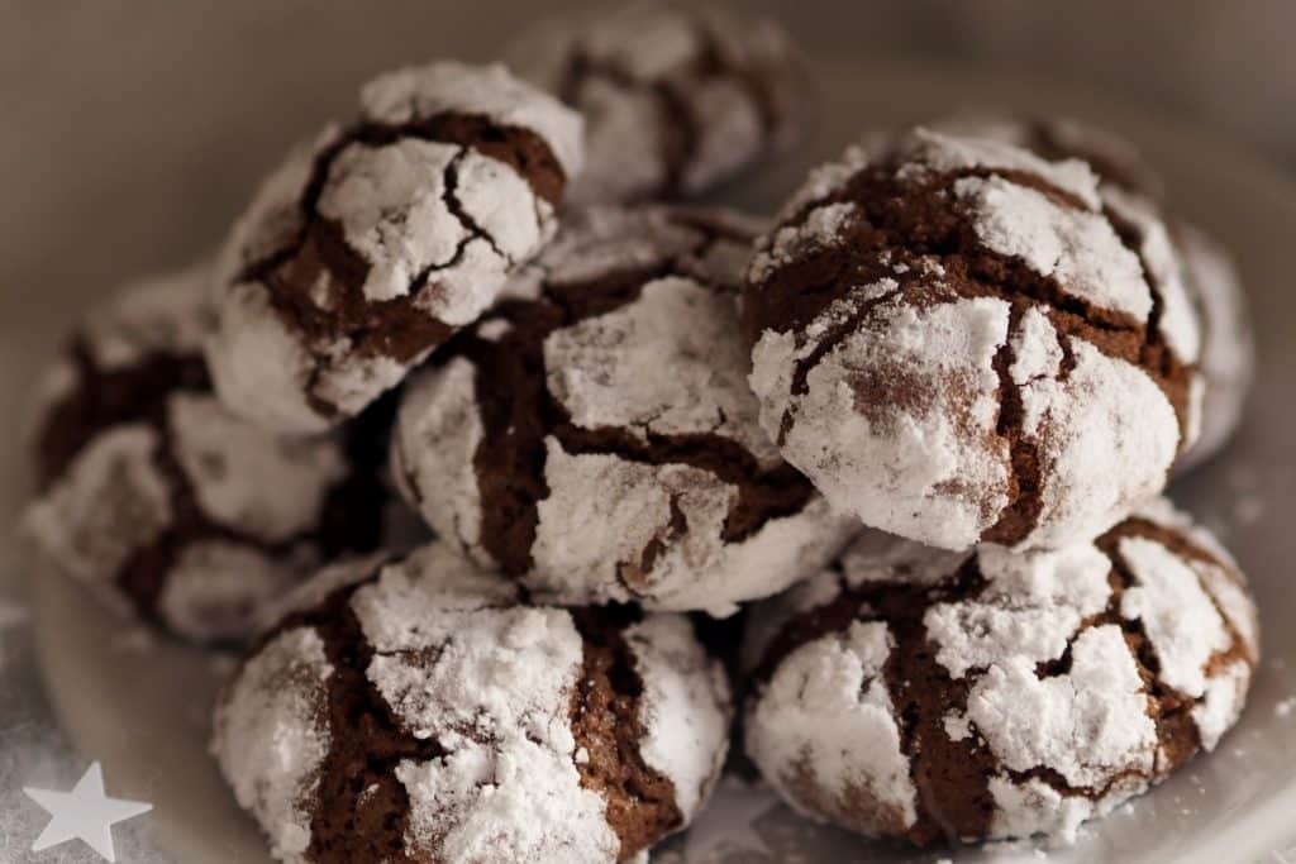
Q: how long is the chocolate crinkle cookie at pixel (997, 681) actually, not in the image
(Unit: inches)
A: 2 in
